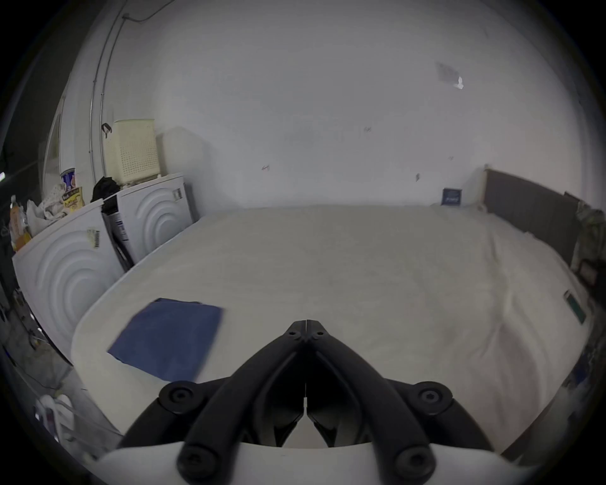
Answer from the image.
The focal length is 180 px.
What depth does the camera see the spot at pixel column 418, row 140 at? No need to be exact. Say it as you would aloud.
Eighty-five centimetres.
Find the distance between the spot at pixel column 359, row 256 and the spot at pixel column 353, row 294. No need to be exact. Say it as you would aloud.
Sixteen centimetres.
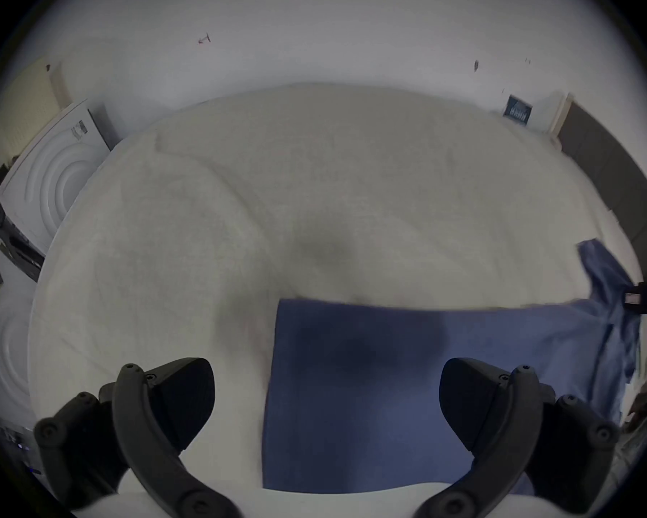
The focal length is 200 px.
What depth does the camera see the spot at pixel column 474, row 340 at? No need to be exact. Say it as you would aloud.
Twelve centimetres.
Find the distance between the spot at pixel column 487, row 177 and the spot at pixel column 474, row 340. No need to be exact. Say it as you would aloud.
Twenty-five centimetres.
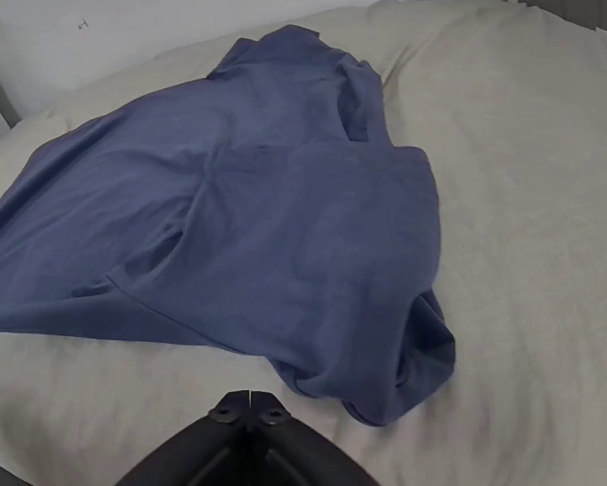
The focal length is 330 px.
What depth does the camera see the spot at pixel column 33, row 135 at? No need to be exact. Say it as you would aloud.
Sixty-six centimetres.
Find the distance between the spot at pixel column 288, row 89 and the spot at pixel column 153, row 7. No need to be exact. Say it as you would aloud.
Ninety-nine centimetres.
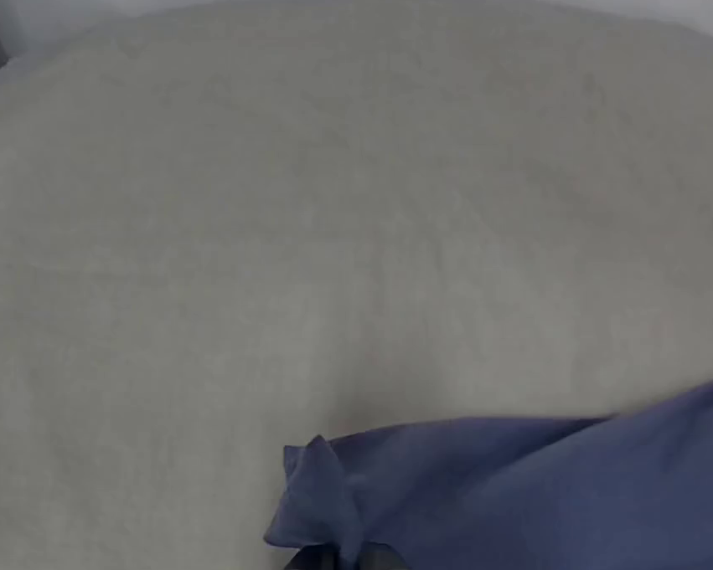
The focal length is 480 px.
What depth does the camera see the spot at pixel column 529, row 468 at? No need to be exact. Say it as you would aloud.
Sixteen centimetres.
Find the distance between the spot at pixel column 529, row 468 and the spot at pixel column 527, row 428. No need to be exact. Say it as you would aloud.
Two centimetres.
